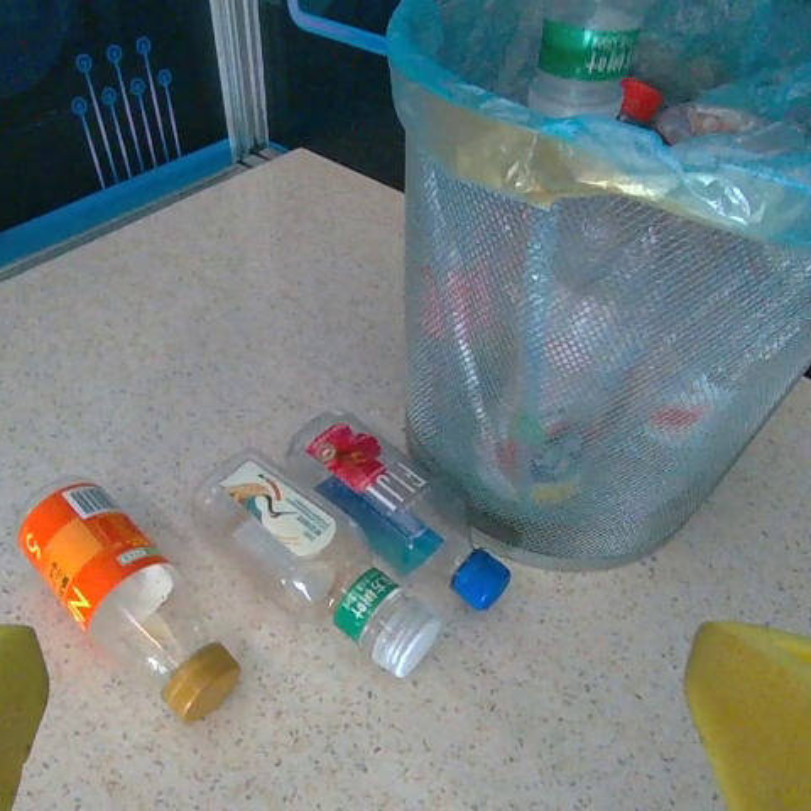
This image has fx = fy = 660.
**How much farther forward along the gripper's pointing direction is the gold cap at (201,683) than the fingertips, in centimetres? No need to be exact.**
Still 17 centimetres.

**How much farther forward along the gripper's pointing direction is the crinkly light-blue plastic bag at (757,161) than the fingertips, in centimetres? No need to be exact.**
Still 15 centimetres.

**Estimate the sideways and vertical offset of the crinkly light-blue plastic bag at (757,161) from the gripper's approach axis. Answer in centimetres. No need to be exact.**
In the end effector's frame, pointing the fingers straight at the crinkly light-blue plastic bag at (757,161) calls for a shift of 12 centimetres to the right and 5 centimetres up.

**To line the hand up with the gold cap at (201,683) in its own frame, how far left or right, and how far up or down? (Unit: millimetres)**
The sideways and vertical offset from the gripper's axis to the gold cap at (201,683) is 80 millimetres to the left and 200 millimetres down.

